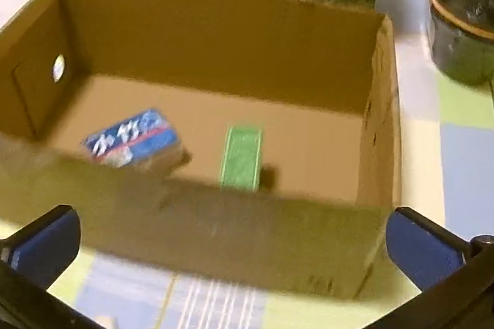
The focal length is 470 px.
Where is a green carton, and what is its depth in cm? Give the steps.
Position in the image: (243, 157)
Opposite edges: (223, 154), (261, 160)
Apparent span = sqrt((261 - 223)**2 + (160 - 154)**2) = 38 px
Actual span ~ 3.1 cm
Depth = focal length * actual span / apparent span = 470 * 3.1 / 38 = 38.3 cm
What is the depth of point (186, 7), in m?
0.43
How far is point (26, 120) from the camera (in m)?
0.43
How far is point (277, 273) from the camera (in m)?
0.31
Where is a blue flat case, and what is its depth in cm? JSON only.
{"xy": [132, 145], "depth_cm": 40.8}
